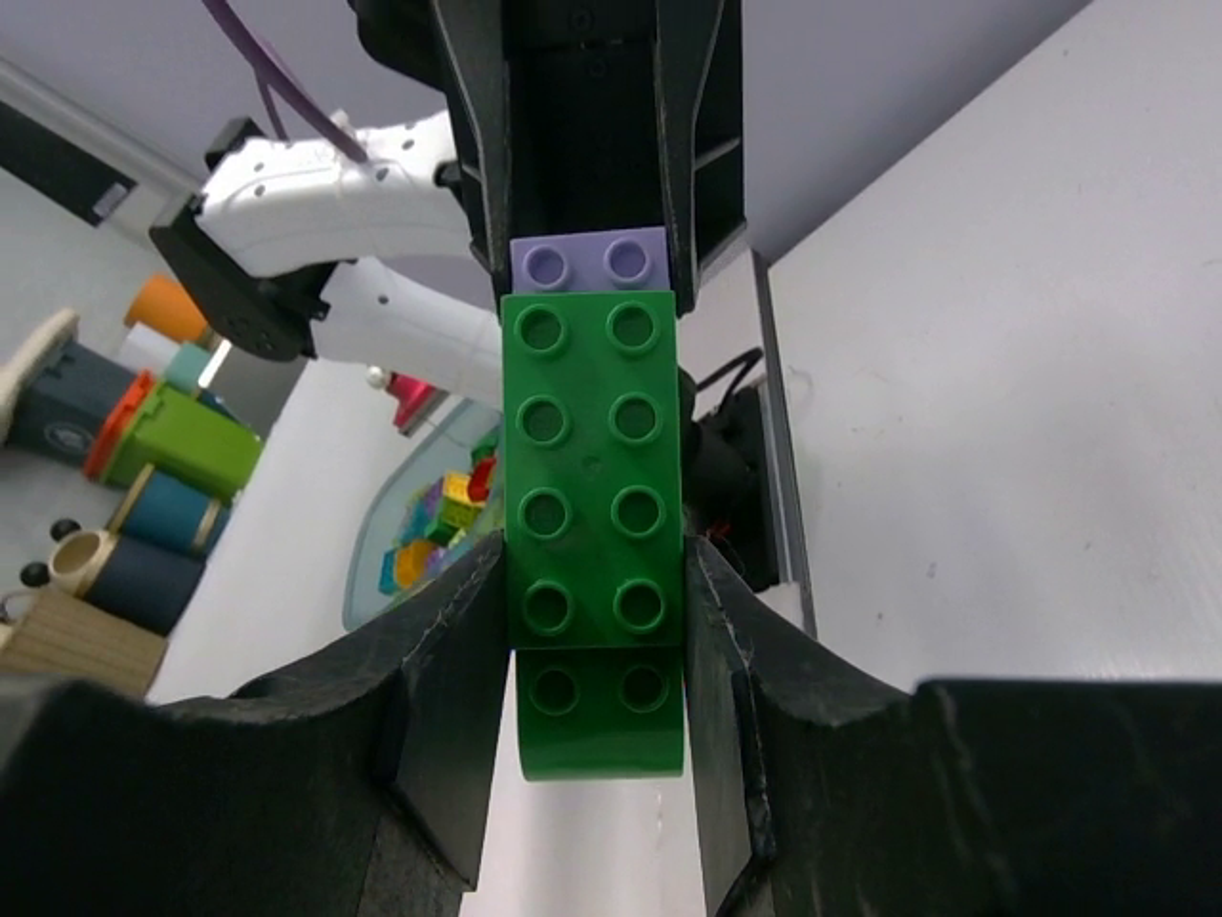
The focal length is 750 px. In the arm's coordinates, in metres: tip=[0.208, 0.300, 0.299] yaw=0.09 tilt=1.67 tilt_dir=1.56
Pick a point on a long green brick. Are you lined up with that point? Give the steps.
Long green brick: pixel (594, 488)
Where the gripper would land if lowered straight down: (1182, 890)
Offset right in the picture ≈ 0.019 m (measured in the arm's xy plane; from this camera angle, the point appears left of the landing spot)
Offset up in the picture ≈ -0.009 m (measured in the arm's xy plane; from this camera angle, the point appears above the landing spot)
Picture right, in the arm's axes = (cos(yaw), sin(yaw)) = (cos(0.09), sin(0.09)) = (0.996, 0.090)
Picture up, in the arm's axes = (-sin(yaw), cos(yaw)) = (-0.090, 0.996)
Move = offset right × picture right + offset up × picture up = 0.019 × (0.996, 0.090) + (-0.009) × (-0.090, 0.996) = (0.020, -0.007) m
Target = tip + move = (0.208, 0.300) + (0.020, -0.007) = (0.228, 0.293) m
Length of the move = √(0.020² + (-0.007)²) = 0.021 m
Lined up (within 0.02 m)? 0.021 ≥ 0.02, so no
